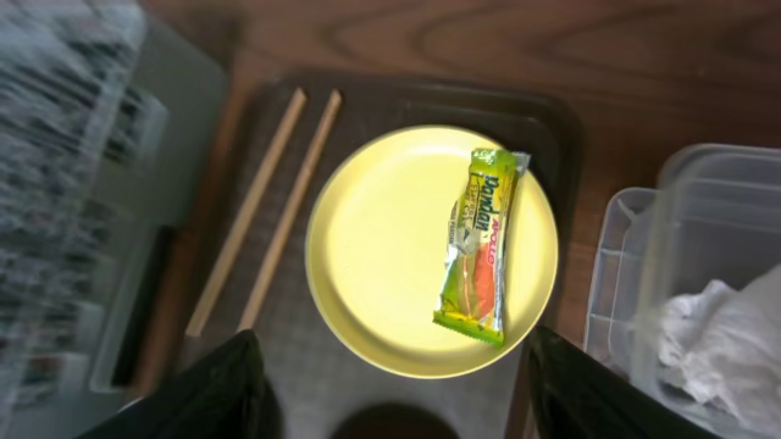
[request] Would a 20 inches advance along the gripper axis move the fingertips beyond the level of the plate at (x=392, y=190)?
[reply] Yes.
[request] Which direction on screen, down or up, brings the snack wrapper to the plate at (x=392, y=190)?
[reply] up
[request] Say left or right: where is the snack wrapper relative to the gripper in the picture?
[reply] right
